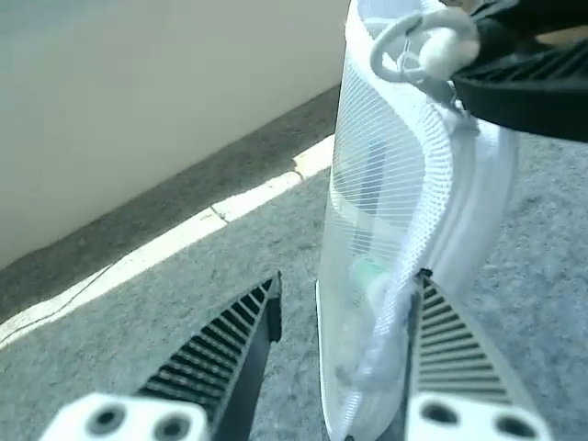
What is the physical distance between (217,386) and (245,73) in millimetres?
474

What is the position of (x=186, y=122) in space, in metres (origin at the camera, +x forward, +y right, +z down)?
(0.503, -0.130, -0.117)

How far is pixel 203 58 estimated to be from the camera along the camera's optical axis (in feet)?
1.559

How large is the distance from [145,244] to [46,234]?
14.2 cm

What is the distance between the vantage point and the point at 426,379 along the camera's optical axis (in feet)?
0.279

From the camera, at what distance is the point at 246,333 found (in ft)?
0.354

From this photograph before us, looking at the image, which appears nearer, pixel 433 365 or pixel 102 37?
pixel 433 365

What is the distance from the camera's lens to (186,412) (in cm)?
7.7

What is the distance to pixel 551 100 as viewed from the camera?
0.080 metres

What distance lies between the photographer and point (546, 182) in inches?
13.57

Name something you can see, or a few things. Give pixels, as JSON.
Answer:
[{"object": "pull ring", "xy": [404, 41]}, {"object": "pouch", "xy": [395, 183]}]

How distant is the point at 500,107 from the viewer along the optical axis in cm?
9.1

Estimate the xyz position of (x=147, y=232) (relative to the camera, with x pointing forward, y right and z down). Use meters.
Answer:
(0.453, -0.159, 0.014)

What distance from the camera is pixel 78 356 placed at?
35.2 centimetres

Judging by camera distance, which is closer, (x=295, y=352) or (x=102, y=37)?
(x=295, y=352)

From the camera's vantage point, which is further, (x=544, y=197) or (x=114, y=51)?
(x=114, y=51)

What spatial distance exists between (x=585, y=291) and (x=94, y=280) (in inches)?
16.42

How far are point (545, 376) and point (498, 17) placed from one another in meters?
0.217
